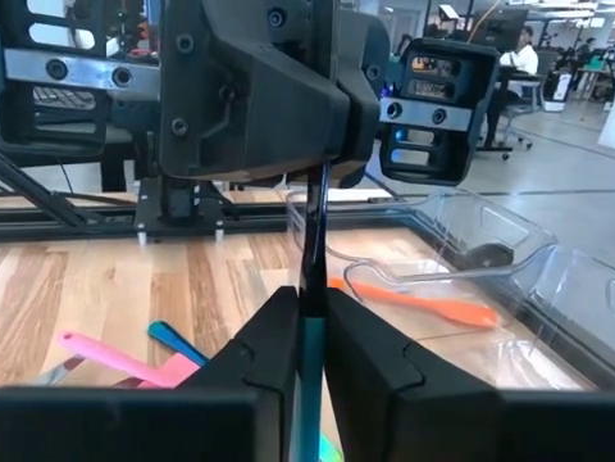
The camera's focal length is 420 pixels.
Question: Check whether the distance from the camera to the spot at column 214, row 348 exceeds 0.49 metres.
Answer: Nope

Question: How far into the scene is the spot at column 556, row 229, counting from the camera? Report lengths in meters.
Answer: 3.143 metres

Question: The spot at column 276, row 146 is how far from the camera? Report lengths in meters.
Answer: 0.099 metres

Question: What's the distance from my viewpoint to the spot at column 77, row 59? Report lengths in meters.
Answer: 0.132 metres

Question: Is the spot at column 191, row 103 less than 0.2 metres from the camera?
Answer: Yep

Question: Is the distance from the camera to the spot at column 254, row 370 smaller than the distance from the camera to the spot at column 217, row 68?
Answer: Yep

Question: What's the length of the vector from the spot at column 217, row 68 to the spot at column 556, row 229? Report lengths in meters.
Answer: 3.516 metres

